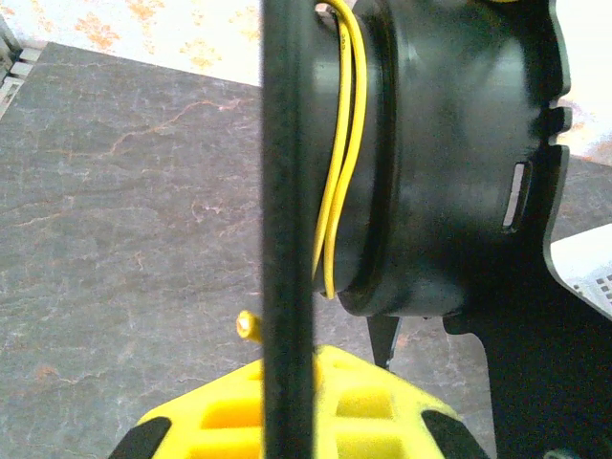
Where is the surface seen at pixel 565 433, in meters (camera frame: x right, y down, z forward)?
(0.059, 0.046, 0.084)

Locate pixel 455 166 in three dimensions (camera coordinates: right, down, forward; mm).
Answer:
(38, -16, 94)

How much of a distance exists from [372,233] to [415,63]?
0.142 feet

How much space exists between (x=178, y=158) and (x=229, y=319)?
0.739ft

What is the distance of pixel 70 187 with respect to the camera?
1.497 feet

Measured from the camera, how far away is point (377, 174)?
9.6 centimetres

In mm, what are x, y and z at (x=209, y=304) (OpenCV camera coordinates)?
(-104, 84, 426)

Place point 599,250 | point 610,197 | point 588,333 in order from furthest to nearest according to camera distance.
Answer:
1. point 610,197
2. point 599,250
3. point 588,333

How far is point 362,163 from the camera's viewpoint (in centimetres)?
9.5

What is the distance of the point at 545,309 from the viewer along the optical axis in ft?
0.30

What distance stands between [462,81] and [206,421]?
0.304 ft

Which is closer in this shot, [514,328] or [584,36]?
[514,328]

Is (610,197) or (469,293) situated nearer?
(469,293)

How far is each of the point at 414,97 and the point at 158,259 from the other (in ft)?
1.32

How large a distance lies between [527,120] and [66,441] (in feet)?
1.46

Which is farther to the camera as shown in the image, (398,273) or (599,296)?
(599,296)

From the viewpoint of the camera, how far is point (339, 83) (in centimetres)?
9.2

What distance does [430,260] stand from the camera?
101mm

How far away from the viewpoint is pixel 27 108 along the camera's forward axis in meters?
0.49

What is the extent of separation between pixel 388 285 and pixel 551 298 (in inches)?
1.52

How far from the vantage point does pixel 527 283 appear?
3.78 inches

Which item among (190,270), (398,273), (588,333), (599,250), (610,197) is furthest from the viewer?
(610,197)

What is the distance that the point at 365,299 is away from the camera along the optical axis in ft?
0.36
